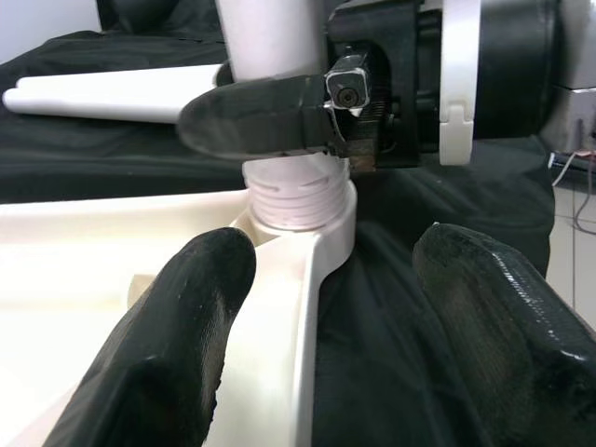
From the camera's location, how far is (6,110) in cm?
35.6

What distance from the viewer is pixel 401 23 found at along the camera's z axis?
0.331ft

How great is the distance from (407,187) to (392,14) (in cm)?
13.5

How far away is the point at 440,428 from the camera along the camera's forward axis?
135 millimetres

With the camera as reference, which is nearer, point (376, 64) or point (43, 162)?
point (376, 64)

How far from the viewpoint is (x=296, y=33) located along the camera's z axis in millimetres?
113

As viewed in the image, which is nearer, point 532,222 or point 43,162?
point 532,222

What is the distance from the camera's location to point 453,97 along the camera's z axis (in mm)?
104

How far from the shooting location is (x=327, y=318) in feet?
0.558

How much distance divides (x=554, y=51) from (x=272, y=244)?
0.383ft

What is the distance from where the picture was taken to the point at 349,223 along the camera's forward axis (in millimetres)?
172

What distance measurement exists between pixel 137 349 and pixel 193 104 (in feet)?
0.284

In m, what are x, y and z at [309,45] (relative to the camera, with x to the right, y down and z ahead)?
(0.002, -0.055, 0.116)

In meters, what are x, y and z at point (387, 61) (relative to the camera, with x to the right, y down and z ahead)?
(0.024, -0.045, 0.106)

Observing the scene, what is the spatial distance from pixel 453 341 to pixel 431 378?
80 millimetres

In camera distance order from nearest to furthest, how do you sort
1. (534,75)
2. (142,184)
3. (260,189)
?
(534,75) < (260,189) < (142,184)

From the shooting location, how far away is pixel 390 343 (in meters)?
0.160

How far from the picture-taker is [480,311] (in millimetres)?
70

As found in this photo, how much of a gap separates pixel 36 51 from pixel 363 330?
0.531m

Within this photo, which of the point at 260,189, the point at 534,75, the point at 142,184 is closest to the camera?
the point at 534,75

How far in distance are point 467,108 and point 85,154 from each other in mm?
276

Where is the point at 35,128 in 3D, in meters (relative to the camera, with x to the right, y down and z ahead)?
(-0.231, -0.082, 0.323)
